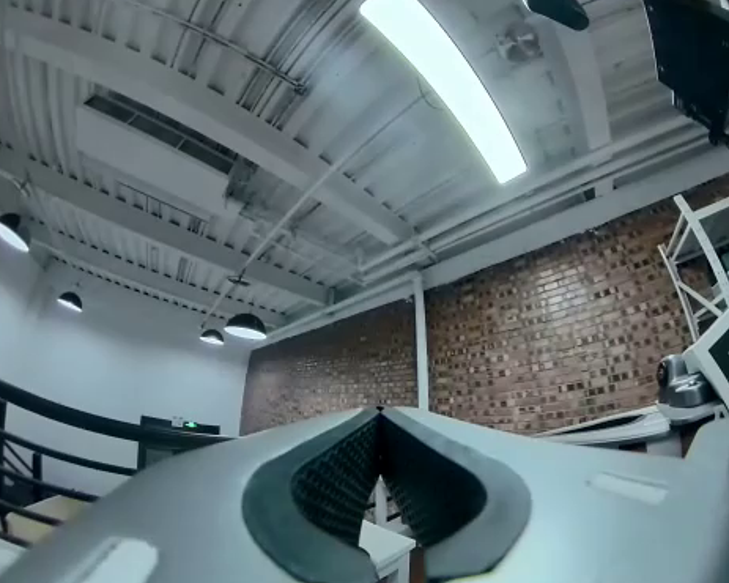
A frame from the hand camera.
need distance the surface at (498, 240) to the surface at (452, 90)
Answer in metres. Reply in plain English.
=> The actual distance between the surface at (498, 240) and the surface at (452, 90) is close to 1.60 m.
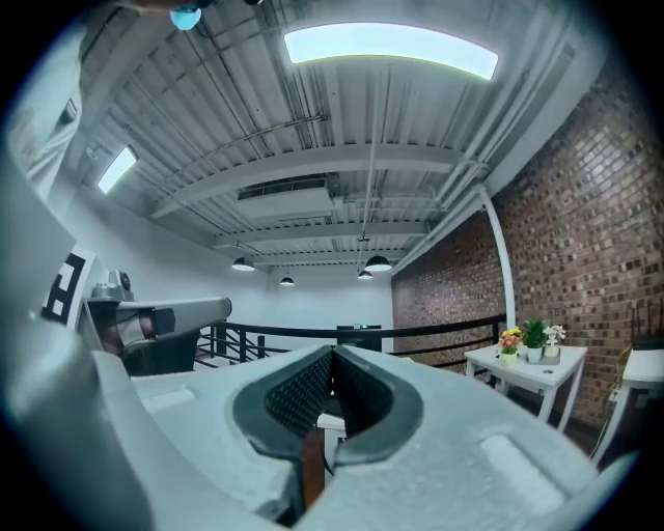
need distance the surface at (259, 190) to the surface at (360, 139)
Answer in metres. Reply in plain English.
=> The actual distance between the surface at (259, 190) and the surface at (360, 139) is close to 1.52 m.
